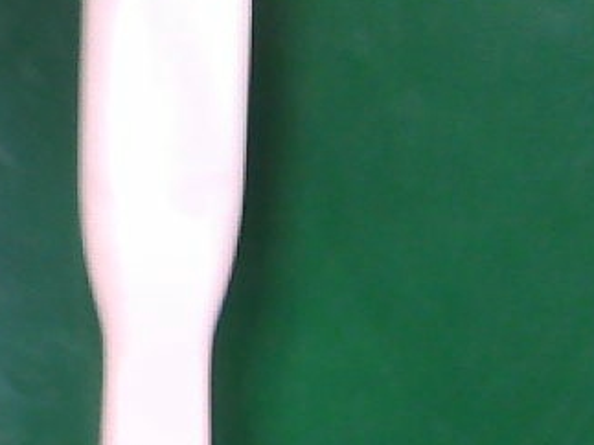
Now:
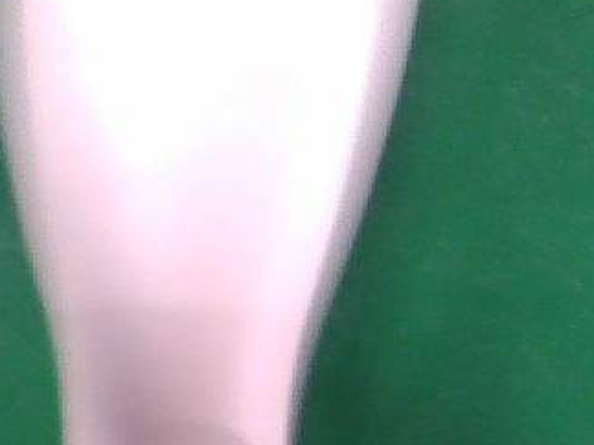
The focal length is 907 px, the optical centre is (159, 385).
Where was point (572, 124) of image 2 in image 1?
[366, 279]
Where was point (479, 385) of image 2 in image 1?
[332, 432]
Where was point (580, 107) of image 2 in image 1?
[369, 270]
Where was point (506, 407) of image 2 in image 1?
out of view
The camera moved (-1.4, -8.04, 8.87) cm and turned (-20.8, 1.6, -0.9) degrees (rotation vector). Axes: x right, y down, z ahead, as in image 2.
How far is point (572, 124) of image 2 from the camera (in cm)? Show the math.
Same point in image 1: (366, 279)
Lens distortion: small
Corrected for the turn = (366, 279) rotated by (20.8, -1.6, 0.9) degrees = (367, -81)
Shift in x = 367 - 572 = -205 px
Pixels from centre = 367 - 159 = 208 px
Depth = (focal length * move right - pixels from centre * move ahead) / shift = (907 * (-1.4) - 208 * 8.87) / (-205) = (-1269.8 - 1844.96) / (-205) = -3114.76 / (-205) = 15.2 cm
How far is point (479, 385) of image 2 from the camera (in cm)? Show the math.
Same point in image 1: (332, 432)
Lens distortion: small
Corrected for the turn = (332, 432) rotated by (20.8, -1.6, 0.9) degrees = (315, 97)
Shift in y = 97 - 385 = -288 px
Pixels from centre = 97 - 385 = -288 px
Depth = (focal length * move down - pixels from centre * move ahead) / shift = (907 * (-8.04) - (-288) * 8.87) / (-288) = (-7292.28 - (-2554.56)) / (-288) = -4737.72 / (-288) = 16.5 cm
